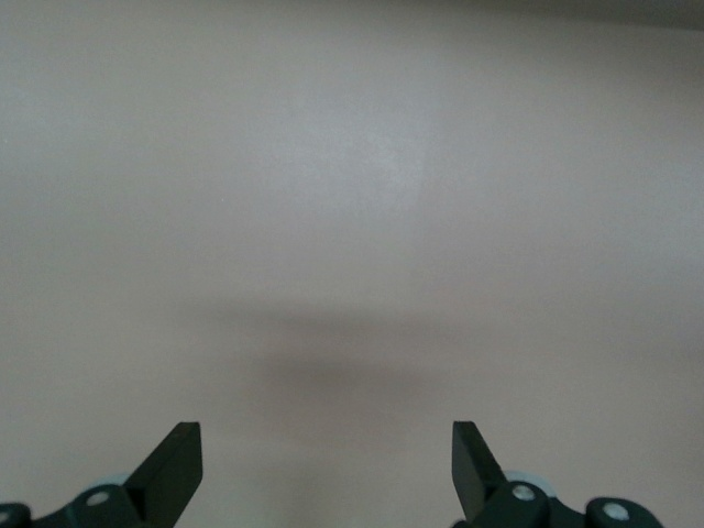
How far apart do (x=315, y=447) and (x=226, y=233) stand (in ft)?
1.108

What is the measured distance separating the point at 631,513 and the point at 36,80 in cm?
74.4

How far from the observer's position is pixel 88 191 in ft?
1.918

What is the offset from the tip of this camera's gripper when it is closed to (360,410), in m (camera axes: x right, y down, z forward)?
(0.017, 0.145, 0.457)

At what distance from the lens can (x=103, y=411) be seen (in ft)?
2.057

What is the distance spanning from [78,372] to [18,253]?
18.9cm

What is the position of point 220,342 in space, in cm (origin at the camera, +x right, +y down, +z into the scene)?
(-19.3, 10.6, 61.1)

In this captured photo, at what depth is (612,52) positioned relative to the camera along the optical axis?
0.552m

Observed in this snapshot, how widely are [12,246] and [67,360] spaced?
177 mm

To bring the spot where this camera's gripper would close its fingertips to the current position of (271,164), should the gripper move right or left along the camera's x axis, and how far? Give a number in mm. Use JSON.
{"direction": "left", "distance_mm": 104}

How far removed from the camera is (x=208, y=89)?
22.23 inches

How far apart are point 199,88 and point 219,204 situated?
0.154 meters

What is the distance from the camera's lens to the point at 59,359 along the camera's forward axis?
2.024 ft

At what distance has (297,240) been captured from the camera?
59.0 cm

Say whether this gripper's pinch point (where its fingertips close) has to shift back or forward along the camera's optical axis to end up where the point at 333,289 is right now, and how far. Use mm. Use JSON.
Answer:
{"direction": "forward", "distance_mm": 435}

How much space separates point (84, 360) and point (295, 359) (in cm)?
31.0

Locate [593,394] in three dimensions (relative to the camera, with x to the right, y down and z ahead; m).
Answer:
(0.346, 0.183, 0.614)

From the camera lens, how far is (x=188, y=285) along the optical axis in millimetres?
601

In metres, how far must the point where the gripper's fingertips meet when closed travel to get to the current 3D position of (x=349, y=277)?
0.435

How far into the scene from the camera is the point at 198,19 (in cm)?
55.3

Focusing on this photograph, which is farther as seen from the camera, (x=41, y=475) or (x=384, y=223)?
(x=41, y=475)

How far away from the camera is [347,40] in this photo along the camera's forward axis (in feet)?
1.818

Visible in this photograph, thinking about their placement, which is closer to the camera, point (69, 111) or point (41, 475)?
point (69, 111)

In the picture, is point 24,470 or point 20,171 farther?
point 24,470

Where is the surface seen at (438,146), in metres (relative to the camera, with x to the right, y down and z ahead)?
(0.111, -0.164, 0.571)
